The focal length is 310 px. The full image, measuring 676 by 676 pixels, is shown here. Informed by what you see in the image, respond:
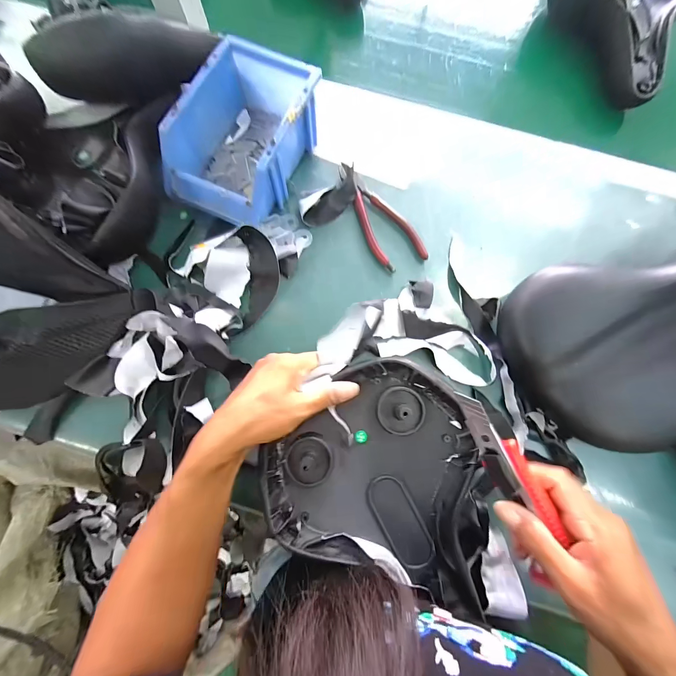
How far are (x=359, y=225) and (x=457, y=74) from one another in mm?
297

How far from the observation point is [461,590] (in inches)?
9.58

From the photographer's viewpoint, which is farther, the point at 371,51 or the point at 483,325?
the point at 371,51

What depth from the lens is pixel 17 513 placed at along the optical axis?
57.5cm

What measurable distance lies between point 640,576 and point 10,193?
0.628m

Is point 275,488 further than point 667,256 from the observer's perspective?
No

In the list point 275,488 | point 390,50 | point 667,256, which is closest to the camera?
point 275,488

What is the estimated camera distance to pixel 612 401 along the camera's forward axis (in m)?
0.281

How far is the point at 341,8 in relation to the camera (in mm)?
734

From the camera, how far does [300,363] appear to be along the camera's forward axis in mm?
266

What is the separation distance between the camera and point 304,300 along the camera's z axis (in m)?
0.350

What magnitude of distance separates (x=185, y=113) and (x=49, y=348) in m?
0.274

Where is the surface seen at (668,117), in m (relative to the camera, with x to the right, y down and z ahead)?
(1.006, -0.669, 0.929)

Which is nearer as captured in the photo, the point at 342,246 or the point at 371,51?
the point at 342,246

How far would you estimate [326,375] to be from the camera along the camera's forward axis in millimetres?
277

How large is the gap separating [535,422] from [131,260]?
47.8 cm

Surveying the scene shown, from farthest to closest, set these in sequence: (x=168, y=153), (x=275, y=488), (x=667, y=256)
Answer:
(x=667, y=256) > (x=168, y=153) > (x=275, y=488)

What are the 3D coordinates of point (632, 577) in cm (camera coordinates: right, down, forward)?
(17.7, 14.4, 18.3)

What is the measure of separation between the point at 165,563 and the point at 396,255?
362 millimetres

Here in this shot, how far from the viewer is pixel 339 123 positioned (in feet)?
1.396

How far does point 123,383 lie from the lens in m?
0.311

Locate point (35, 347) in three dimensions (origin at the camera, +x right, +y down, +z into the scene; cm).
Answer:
(-26.8, 0.8, 27.0)

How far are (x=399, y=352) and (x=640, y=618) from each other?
0.787ft
